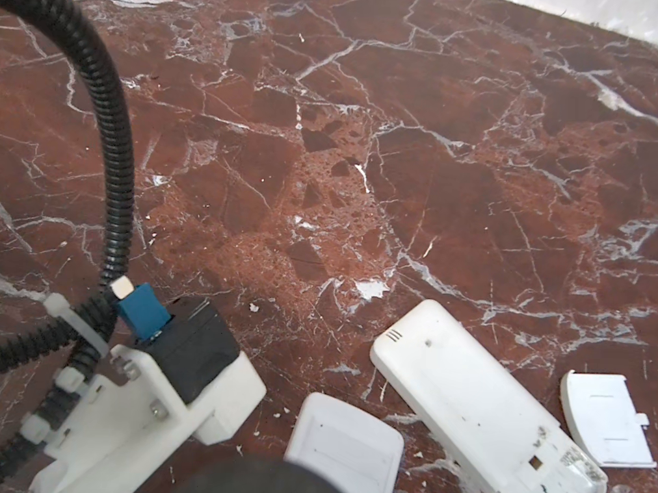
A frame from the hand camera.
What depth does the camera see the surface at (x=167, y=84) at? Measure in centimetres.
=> Roughly 37.7cm
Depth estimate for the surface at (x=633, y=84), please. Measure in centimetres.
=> Roughly 44.4cm
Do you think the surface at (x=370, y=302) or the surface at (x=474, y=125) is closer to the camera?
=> The surface at (x=370, y=302)
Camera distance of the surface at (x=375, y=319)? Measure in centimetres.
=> Roughly 28.2cm
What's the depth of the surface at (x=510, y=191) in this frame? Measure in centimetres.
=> Roughly 35.4cm
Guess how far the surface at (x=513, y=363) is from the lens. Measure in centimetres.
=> Roughly 27.8cm
